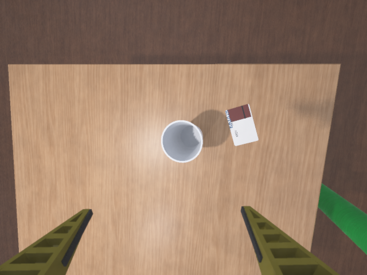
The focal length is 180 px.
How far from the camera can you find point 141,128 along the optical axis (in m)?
0.475

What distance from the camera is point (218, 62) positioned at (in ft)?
3.765

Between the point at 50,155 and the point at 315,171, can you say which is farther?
the point at 50,155

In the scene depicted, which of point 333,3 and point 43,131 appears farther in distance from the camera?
point 333,3

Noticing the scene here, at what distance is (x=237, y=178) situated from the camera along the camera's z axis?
435 mm

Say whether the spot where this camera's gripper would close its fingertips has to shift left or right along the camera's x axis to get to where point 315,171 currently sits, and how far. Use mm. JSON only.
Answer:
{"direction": "right", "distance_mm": 296}

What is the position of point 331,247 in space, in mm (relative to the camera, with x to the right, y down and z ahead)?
(903, 672, 1119)

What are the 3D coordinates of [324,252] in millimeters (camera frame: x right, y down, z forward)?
(873, 714, 1130)

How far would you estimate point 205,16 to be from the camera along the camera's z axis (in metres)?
1.135

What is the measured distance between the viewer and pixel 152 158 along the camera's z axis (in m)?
0.478

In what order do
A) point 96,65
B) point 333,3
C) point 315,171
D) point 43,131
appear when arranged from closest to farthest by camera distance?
point 315,171 → point 96,65 → point 43,131 → point 333,3

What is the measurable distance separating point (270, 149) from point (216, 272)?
0.347m

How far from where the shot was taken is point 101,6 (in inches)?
50.37

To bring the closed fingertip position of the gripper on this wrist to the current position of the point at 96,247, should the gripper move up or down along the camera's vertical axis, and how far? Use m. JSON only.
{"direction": "down", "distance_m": 0.289}

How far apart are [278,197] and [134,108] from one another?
0.410 metres

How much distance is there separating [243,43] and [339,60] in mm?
525

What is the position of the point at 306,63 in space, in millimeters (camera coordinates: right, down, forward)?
(698, -423, 1042)

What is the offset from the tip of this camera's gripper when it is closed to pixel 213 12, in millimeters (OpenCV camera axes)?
(195, -812, 1010)

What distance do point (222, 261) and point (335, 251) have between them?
1.121 metres

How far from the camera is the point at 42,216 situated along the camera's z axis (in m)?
0.586

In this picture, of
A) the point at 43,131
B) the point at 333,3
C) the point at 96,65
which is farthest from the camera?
the point at 333,3

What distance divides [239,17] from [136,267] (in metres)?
1.318

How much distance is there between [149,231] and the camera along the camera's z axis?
504mm

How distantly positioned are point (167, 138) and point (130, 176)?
193 millimetres

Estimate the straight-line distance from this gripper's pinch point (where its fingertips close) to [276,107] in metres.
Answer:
0.375

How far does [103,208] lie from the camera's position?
530 mm
